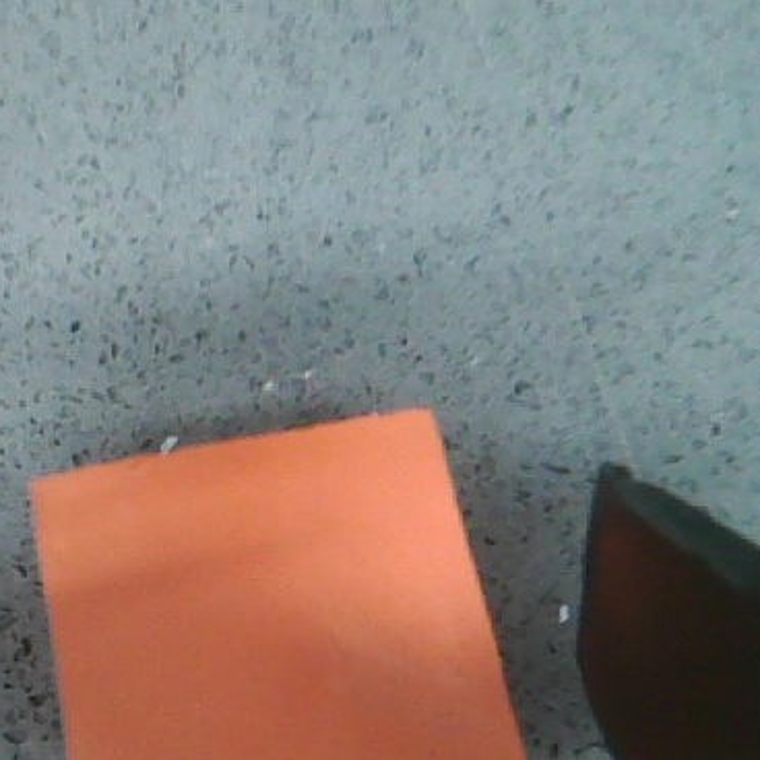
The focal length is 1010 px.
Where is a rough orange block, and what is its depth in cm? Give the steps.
Position in the image: (283, 692)
Edges: (63, 694), (491, 633)
Size in the image = √((491 - 63)² + (694 - 633)²) = 432 px
True size ≈ 5.6 cm
Depth = focal length × true size / size in the image = 1010 × 5.6 / 432 = 13.1 cm
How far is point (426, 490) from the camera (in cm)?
14.3
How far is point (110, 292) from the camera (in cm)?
21.7
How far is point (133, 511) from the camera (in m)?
0.14
